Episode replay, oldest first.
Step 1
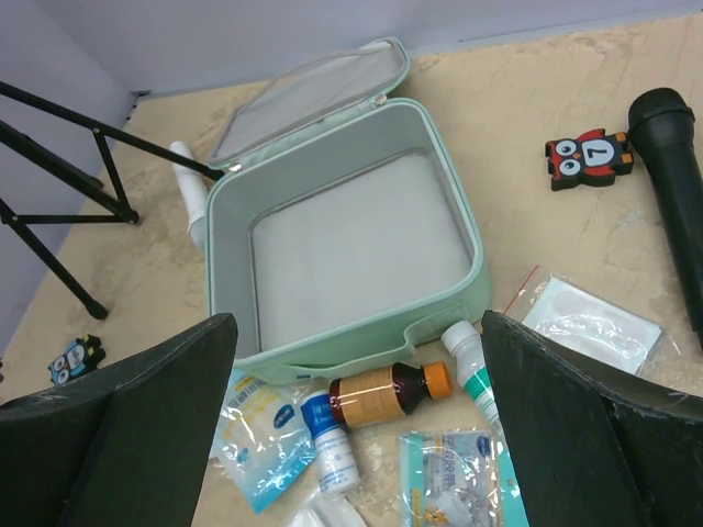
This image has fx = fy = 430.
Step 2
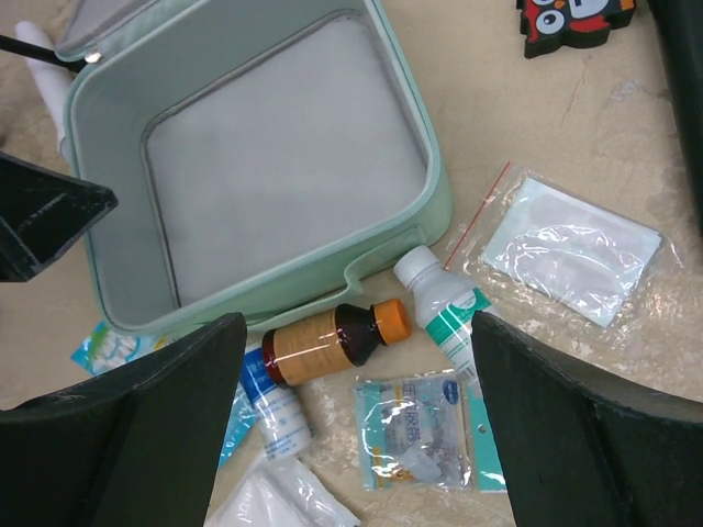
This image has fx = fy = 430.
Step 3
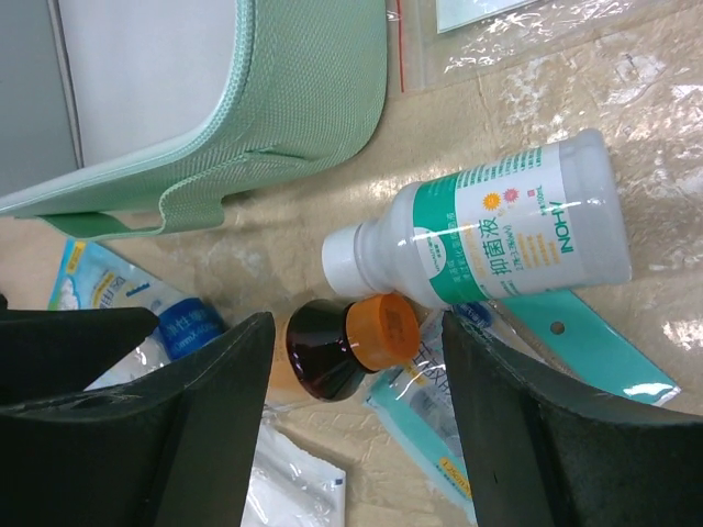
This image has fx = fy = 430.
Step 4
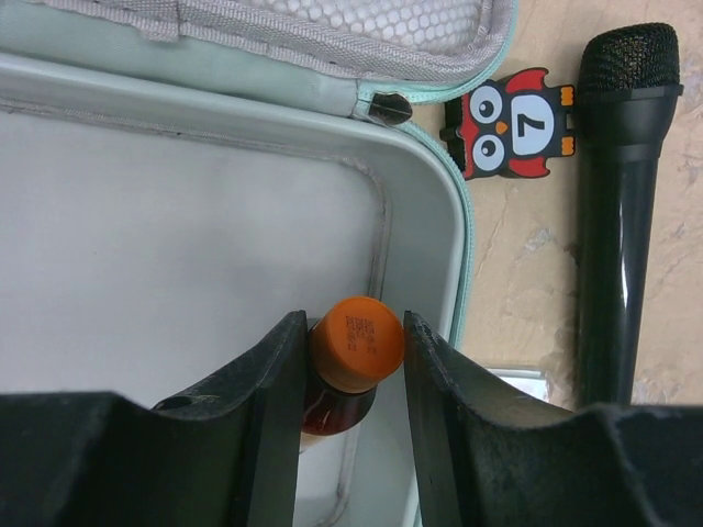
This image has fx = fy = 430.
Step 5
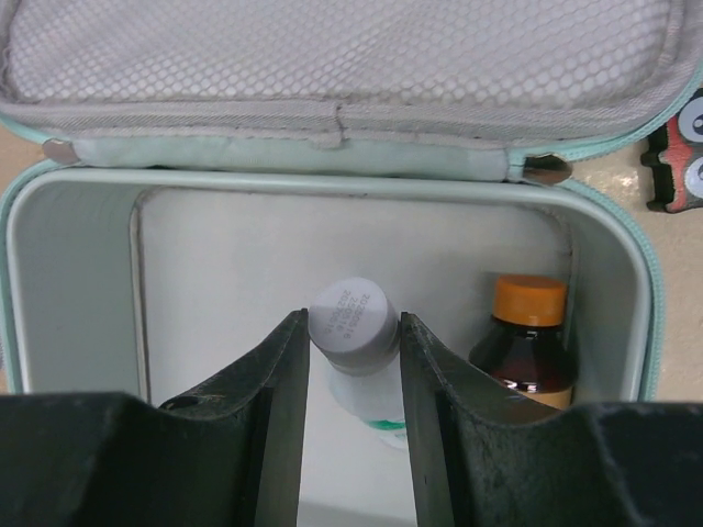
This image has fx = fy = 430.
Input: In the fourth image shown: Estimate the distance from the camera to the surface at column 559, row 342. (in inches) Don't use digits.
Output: Eleven inches.
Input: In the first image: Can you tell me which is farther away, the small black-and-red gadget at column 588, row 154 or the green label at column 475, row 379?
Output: The small black-and-red gadget.
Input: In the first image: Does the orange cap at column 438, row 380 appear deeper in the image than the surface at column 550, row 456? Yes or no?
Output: Yes.
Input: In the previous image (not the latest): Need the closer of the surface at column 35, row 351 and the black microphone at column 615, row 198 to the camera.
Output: The surface at column 35, row 351.
